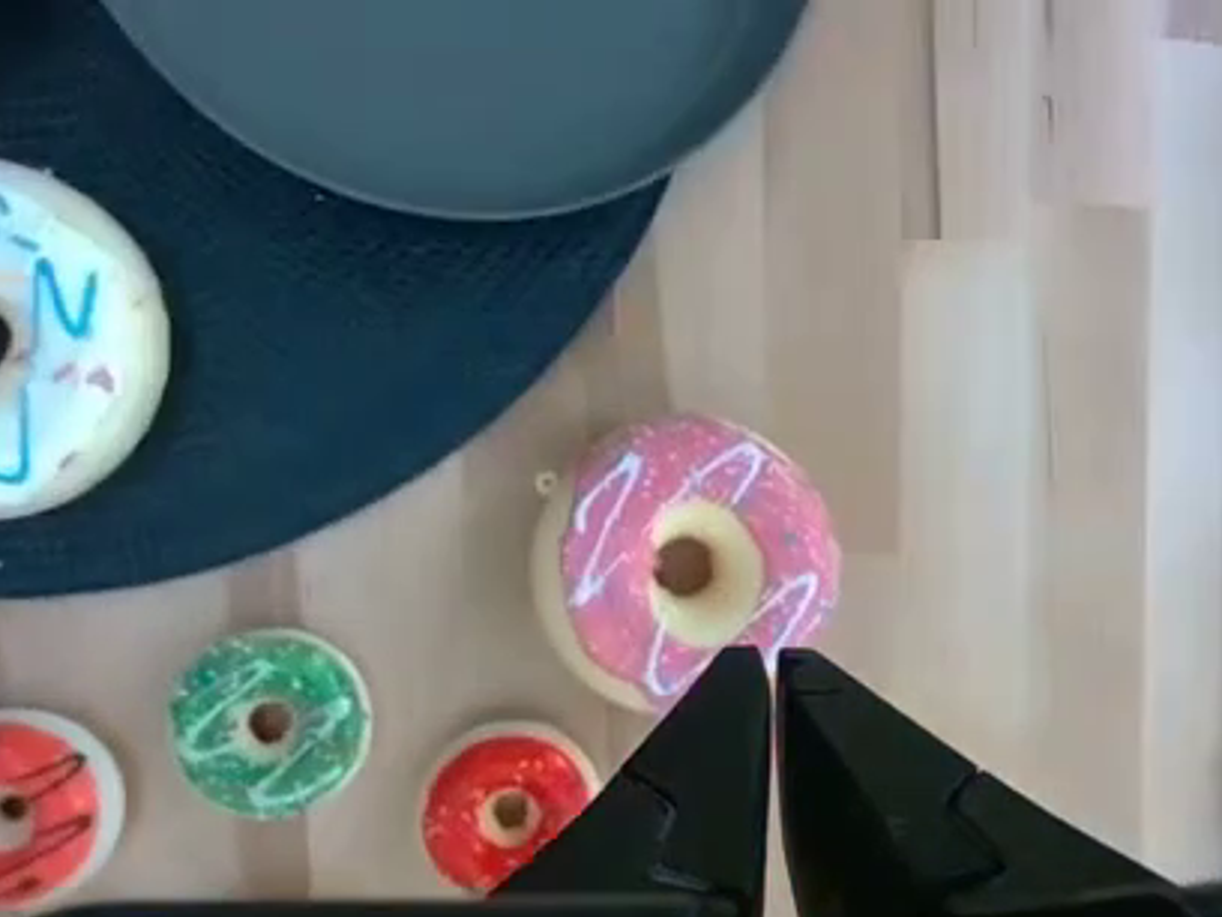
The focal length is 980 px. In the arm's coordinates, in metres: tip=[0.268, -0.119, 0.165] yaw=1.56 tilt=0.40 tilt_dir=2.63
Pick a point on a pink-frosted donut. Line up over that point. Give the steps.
Pink-frosted donut: pixel (684, 537)
Going straight down, the gripper lands at: (627, 605)
Offset right in the picture ~ 0.018 m
Offset up in the picture ~ 0.017 m
Picture right, in the arm's axes = (cos(yaw), sin(yaw)) = (cos(1.56), sin(1.56)) = (0.011, 1.000)
Picture up, in the arm's axes = (-sin(yaw), cos(yaw)) = (-1.000, 0.011)
Move = offset right * picture right + offset up * picture up = 0.018 * (0.011, 1.000) + 0.017 * (-1.000, 0.011) = (-0.017, 0.018) m
New position = tip + move = (0.268, -0.119) + (-0.017, 0.018) = (0.251, -0.101) m
Distance to move = sqrt((-0.017)**2 + 0.018**2) = 0.025 m
Lined up to begin with (within 0.02 m)? 0.025 >= 0.02, so no
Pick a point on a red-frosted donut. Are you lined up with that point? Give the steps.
Red-frosted donut: pixel (510, 789)
Going straight down, the gripper lands at: (627, 605)
Offset right in the picture ~ -0.029 m
Offset up in the picture ~ -0.051 m
Picture right, in the arm's axes = (cos(yaw), sin(yaw)) = (cos(1.56), sin(1.56)) = (0.011, 1.000)
Picture up, in the arm's axes = (-sin(yaw), cos(yaw)) = (-1.000, 0.011)
Move = offset right * picture right + offset up * picture up = -0.029 * (0.011, 1.000) + (-0.051) * (-1.000, 0.011) = (0.051, -0.030) m
New position = tip + move = (0.268, -0.119) + (0.051, -0.030) = (0.319, -0.149) m
Distance to move = sqrt(0.051**2 + (-0.030)**2) = 0.059 m
Lined up (within 0.02 m)? 0.059 >= 0.02, so no
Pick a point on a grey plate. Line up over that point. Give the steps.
Grey plate: pixel (450, 106)
Going straight down, the gripper lands at: (627, 605)
Offset right in the picture ~ -0.045 m
Offset up in the picture ~ 0.134 m
Picture right, in the arm's axes = (cos(yaw), sin(yaw)) = (cos(1.56), sin(1.56)) = (0.011, 1.000)
Picture up, in the arm's axes = (-sin(yaw), cos(yaw)) = (-1.000, 0.011)
Move = offset right * picture right + offset up * picture up = -0.045 * (0.011, 1.000) + 0.134 * (-1.000, 0.011) = (-0.134, -0.044) m
New position = tip + move = (0.268, -0.119) + (-0.134, -0.044) = (0.134, -0.163) m
Distance to move = sqrt((-0.134)**2 + (-0.044)**2) = 0.141 m
Lined up to begin with (within 0.02 m)? 0.141 >= 0.02, so no
